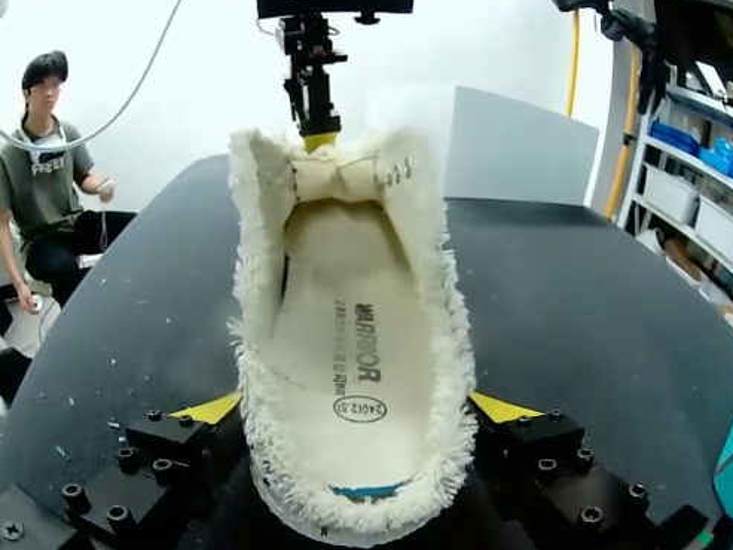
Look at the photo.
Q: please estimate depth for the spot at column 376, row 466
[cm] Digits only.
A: 8.4
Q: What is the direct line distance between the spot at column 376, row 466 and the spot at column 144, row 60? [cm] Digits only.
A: 176.6
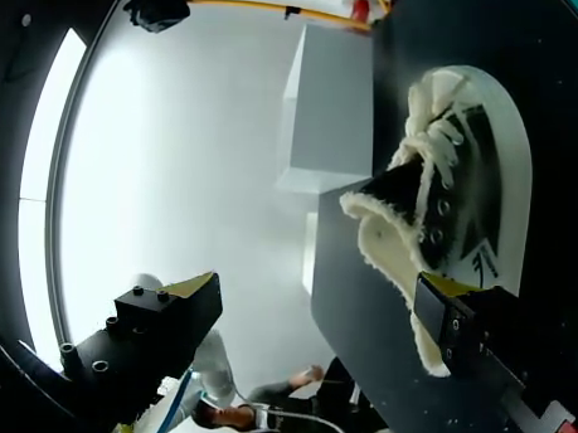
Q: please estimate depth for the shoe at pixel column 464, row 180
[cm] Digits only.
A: 13.9
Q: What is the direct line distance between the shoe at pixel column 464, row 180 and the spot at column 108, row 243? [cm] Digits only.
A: 191.7
